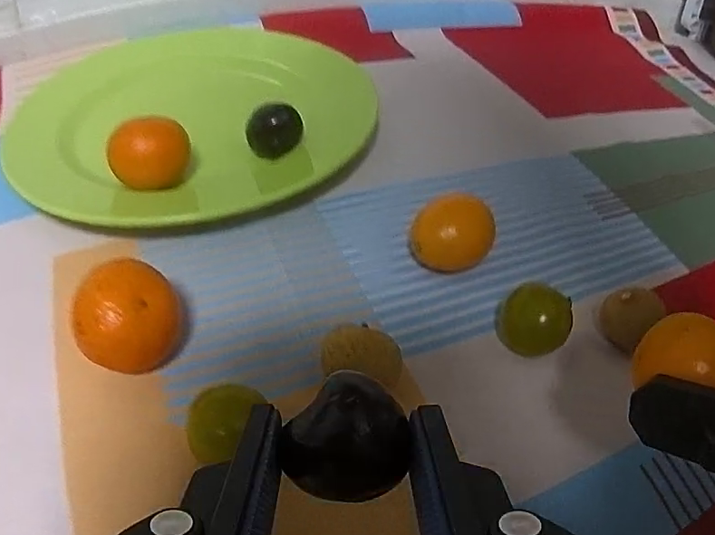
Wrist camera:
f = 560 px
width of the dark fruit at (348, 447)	2.5 centimetres
